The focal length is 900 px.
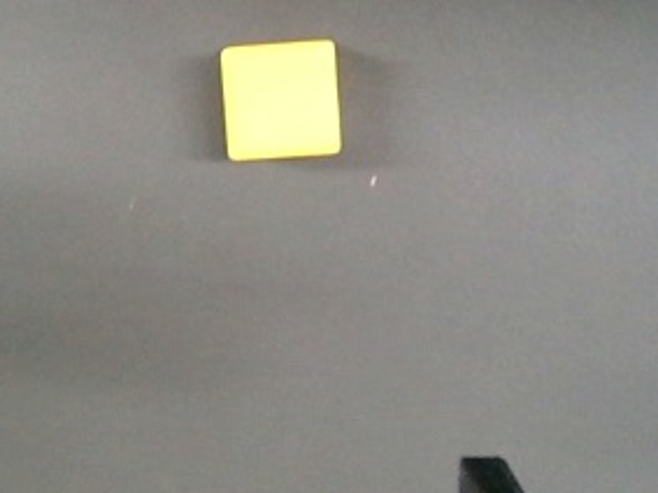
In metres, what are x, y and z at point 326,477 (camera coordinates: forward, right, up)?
(0.490, -0.003, -0.122)

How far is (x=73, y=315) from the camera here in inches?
18.21

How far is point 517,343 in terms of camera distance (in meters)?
0.478

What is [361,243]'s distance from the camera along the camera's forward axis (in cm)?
46.2

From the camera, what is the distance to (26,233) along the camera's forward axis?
1.481ft

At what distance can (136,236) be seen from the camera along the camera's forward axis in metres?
0.455

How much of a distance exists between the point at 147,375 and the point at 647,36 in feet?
0.995

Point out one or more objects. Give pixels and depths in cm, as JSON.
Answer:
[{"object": "block", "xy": [280, 101], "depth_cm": 39.8}]

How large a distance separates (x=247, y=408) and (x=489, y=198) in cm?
16.5

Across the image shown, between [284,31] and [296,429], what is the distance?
0.206m

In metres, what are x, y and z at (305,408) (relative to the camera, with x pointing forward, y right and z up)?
(0.481, -0.013, -0.084)

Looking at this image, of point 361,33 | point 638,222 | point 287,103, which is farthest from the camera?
point 638,222

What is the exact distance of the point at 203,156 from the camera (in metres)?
0.448

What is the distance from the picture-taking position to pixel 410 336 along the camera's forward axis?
1.557 feet

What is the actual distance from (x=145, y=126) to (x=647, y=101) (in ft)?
0.815

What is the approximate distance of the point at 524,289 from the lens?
1.549 ft

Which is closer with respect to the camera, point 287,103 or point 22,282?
point 287,103
